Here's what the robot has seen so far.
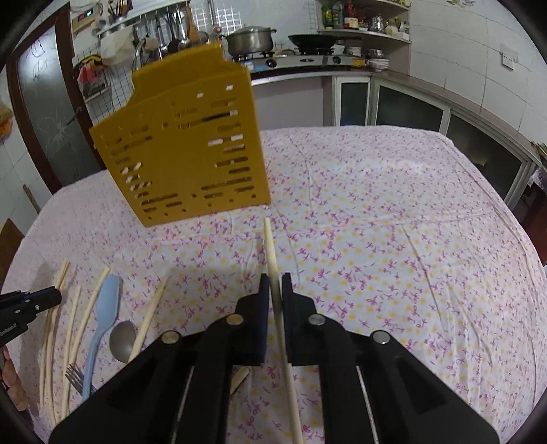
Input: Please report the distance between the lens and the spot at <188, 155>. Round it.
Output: 16 cm.
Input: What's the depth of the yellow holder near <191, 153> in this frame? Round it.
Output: 16 cm.
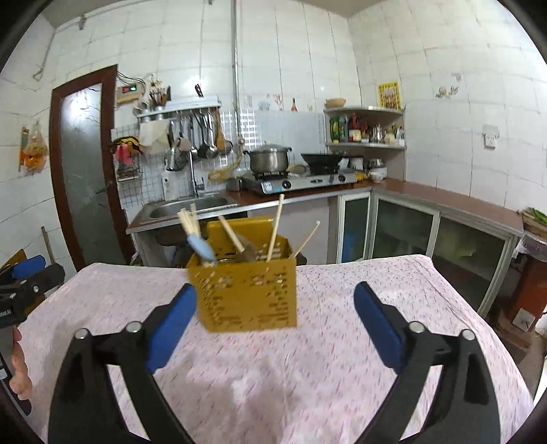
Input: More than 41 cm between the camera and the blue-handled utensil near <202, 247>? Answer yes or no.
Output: No.
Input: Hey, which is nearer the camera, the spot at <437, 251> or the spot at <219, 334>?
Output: The spot at <219, 334>.
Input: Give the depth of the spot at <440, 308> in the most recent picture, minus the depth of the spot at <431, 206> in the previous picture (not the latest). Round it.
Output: 10 cm.
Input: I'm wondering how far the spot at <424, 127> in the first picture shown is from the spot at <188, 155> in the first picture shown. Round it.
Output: 125 cm.
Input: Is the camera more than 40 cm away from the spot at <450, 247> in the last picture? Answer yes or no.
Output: Yes.
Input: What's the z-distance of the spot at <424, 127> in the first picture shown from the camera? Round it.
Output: 87 cm.
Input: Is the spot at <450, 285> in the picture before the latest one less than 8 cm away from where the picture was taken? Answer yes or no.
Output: No.
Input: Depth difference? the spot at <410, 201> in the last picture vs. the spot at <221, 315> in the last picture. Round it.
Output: 80 cm.
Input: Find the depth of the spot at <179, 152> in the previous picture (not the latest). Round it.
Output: 16 cm.
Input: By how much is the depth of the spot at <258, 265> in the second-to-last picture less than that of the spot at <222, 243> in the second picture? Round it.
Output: 18 cm.
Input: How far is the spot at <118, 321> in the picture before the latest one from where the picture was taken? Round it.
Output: 13 cm.
